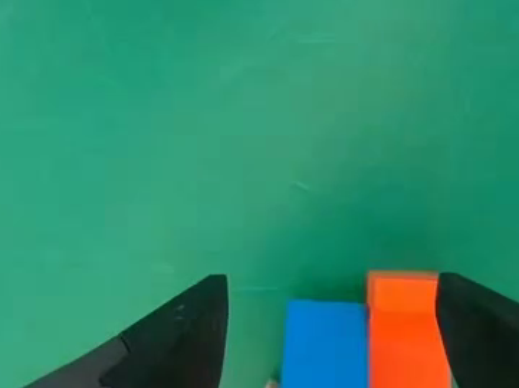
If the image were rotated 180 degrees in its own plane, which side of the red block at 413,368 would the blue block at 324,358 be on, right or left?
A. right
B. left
A. right
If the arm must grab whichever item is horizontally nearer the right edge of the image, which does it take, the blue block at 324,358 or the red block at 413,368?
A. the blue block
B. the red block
B. the red block
